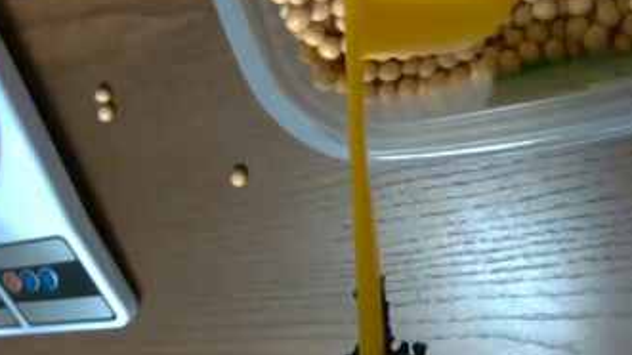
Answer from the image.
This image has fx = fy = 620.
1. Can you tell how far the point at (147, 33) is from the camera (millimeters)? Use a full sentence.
Relative to the camera, the point at (147, 33) sits at a depth of 271 millimeters.
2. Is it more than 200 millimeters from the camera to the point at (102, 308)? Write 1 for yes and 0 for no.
1
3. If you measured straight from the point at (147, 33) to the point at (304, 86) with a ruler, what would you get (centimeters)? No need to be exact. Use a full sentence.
In the real scene, the point at (147, 33) and the point at (304, 86) are separated by 12 centimeters, point to point.
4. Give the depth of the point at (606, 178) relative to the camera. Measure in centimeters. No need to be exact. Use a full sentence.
Relative to the camera, the point at (606, 178) sits at a depth of 22 centimeters.
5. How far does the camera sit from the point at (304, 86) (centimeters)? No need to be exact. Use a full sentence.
In camera coordinates, the point at (304, 86) has a depth of 18 centimeters.
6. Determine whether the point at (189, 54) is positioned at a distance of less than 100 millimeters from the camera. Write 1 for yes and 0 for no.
0
